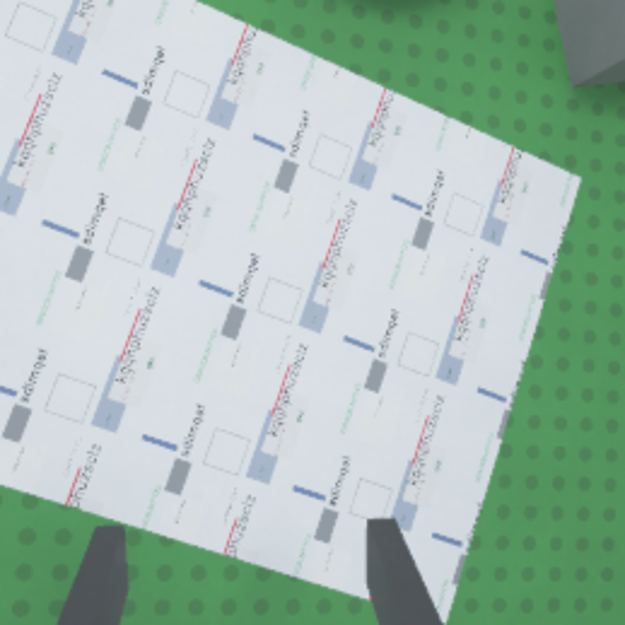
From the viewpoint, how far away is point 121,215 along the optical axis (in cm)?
25.6

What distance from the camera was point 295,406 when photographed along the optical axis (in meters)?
0.28

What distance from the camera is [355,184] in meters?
0.29

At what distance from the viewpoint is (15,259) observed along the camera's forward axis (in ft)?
0.80

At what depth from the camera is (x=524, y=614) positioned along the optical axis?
0.30m
